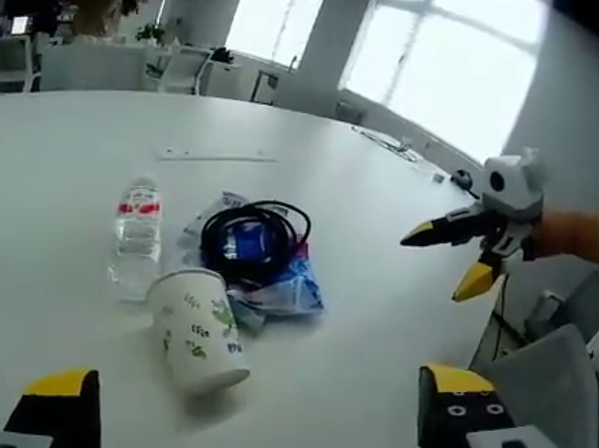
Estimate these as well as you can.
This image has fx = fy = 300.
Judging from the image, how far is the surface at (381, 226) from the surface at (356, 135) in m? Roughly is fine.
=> ~1.0 m
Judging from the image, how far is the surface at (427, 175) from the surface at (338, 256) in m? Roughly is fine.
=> ~1.2 m
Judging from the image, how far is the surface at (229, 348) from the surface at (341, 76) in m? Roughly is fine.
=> ~3.2 m
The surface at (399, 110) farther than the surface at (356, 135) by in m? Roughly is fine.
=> ~1.1 m
